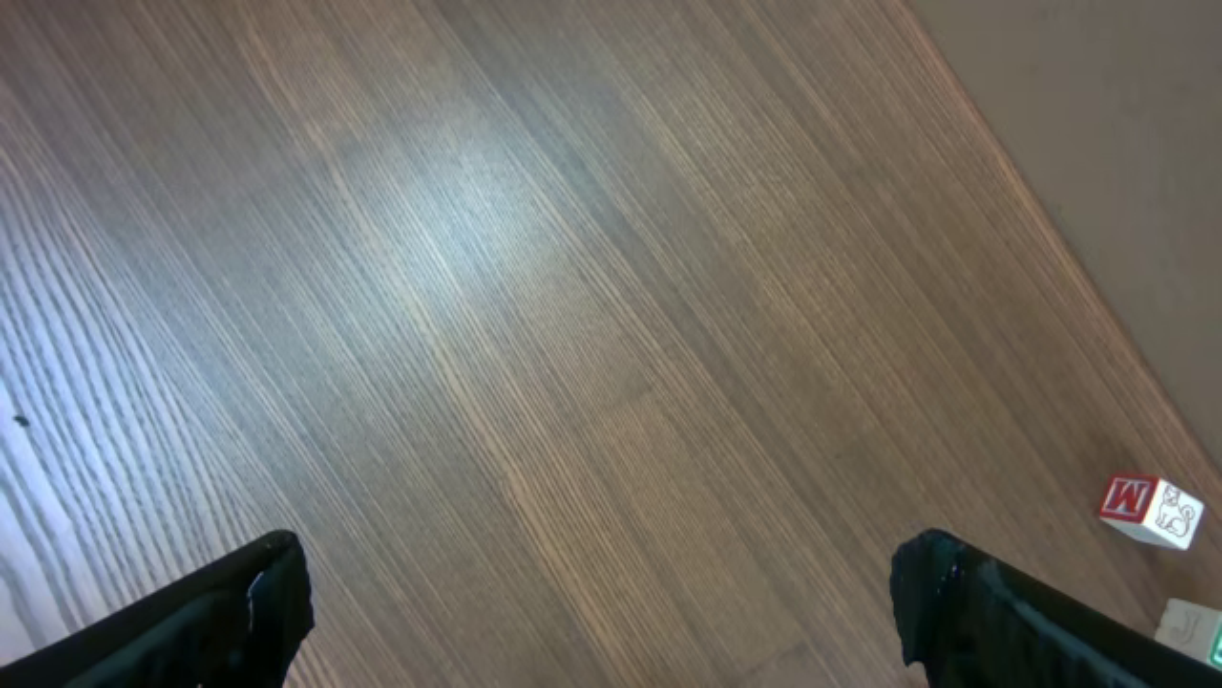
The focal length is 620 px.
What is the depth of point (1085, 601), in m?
0.368
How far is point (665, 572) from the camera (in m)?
0.341
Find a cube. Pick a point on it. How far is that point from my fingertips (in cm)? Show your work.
Where the fingertips would meet: at (605, 565), depth ≈ 9.5 cm
Cube: at (1148, 507), depth ≈ 34.9 cm
Ahead = object depth - fingertip depth = 34.9 - 9.5 = 25.4 cm
Right of the fingertips ≈ 30.6 cm
Down from the fingertips ≈ 5.8 cm
Distance = sqrt(ahead^2 + right^2 + down^2) = sqrt(25.4^2 + 30.6^2 + 5.8^2) = 40.2 cm
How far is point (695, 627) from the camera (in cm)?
33.9
